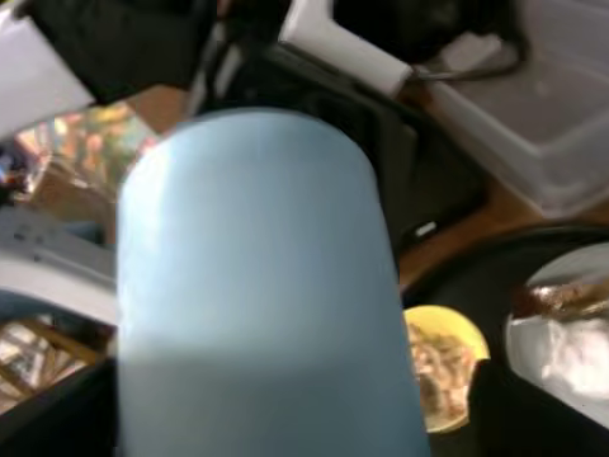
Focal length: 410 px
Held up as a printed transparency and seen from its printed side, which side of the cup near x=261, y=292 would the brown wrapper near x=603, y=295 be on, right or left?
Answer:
Right
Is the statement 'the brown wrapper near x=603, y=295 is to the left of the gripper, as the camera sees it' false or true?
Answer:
False
